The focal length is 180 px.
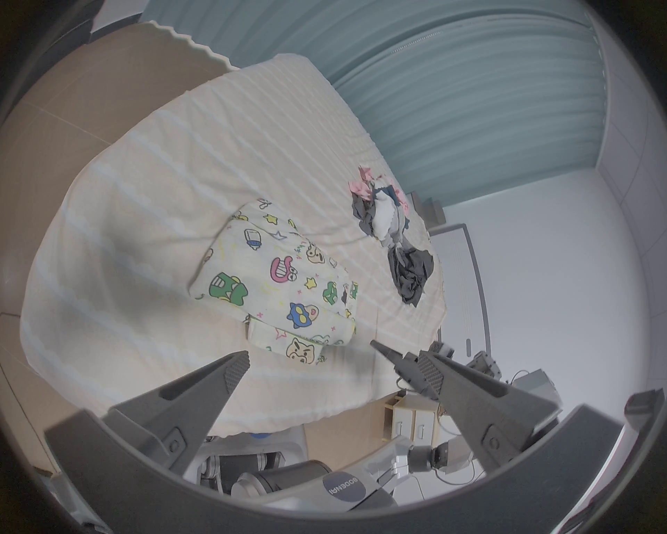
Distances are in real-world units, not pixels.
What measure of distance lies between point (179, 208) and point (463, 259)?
2036mm

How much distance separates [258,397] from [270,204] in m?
0.325

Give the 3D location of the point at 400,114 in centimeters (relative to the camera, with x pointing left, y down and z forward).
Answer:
(-50.6, -115.3, 106.5)

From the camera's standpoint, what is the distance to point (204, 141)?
0.241 metres

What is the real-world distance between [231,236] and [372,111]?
1.471 meters

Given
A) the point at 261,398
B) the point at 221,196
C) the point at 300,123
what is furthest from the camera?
the point at 300,123

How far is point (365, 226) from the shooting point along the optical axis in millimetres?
630

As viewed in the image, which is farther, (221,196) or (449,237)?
(449,237)

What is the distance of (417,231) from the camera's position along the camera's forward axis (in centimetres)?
142.0

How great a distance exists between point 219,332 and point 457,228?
2.196m

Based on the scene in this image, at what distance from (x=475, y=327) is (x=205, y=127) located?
1.945m

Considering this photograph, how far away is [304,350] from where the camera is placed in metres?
0.294

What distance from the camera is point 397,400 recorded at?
137.9 centimetres

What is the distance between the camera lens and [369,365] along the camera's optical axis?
19.26 inches

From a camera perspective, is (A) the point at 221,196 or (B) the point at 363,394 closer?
(A) the point at 221,196

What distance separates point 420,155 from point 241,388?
1888 mm

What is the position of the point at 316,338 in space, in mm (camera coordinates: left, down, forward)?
(28, 123, 299)

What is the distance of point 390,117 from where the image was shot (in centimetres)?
109.7

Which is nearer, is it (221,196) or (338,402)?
(221,196)

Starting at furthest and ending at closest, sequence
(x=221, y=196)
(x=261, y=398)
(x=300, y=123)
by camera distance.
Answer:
(x=300, y=123) > (x=221, y=196) > (x=261, y=398)

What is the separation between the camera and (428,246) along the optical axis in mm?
1435

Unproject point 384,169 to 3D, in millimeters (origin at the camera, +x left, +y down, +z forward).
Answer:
(-343, -656, 1099)

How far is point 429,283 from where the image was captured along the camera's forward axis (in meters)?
1.253
